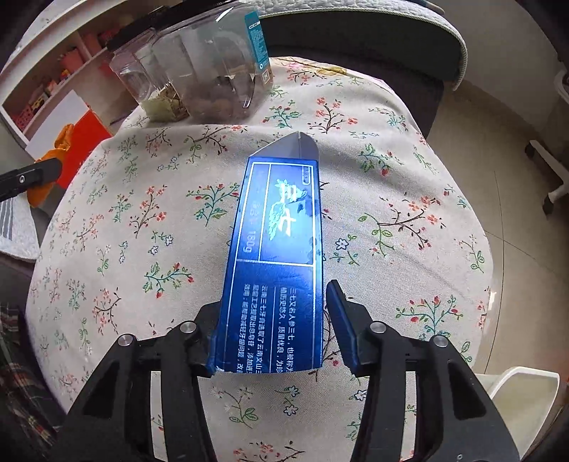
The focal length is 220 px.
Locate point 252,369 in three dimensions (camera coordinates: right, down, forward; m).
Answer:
(-0.013, 0.055, 0.075)

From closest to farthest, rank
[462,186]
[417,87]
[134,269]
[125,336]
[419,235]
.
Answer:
[125,336] < [419,235] < [134,269] < [417,87] < [462,186]

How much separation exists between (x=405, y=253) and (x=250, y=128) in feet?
0.579

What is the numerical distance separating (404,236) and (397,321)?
0.203ft

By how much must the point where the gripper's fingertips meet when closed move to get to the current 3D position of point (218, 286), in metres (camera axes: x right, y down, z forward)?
(-0.049, 0.002, 0.021)

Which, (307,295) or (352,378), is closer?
(307,295)

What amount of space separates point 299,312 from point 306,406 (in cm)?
8.4

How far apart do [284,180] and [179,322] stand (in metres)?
0.128

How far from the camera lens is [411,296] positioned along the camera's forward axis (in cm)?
12.8

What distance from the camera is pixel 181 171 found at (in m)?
0.204

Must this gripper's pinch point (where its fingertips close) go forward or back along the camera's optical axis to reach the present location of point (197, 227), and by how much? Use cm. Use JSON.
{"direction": "forward", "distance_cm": 4.3}

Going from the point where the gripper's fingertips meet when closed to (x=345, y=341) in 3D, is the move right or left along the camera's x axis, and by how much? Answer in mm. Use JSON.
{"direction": "right", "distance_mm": 24}

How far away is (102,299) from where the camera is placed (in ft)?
0.514

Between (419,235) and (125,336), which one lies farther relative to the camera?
(419,235)

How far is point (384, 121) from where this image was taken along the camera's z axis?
192 mm

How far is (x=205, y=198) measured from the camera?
183 millimetres

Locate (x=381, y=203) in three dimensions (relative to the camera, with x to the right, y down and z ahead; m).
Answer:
(0.076, -0.023, 0.161)

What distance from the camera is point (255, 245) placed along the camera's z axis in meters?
0.096

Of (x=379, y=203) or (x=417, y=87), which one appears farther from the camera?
(x=417, y=87)

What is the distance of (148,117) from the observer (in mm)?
254

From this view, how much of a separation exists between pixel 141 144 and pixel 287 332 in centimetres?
29.1

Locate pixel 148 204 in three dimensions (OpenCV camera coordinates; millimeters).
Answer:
(-140, -29, 193)

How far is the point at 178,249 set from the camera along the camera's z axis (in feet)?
0.548

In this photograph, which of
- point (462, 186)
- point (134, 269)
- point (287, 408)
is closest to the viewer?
point (287, 408)

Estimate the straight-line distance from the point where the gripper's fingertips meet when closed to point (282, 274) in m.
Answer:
0.042

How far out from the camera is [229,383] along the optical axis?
120mm

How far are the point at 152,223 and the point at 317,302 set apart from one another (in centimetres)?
17.2
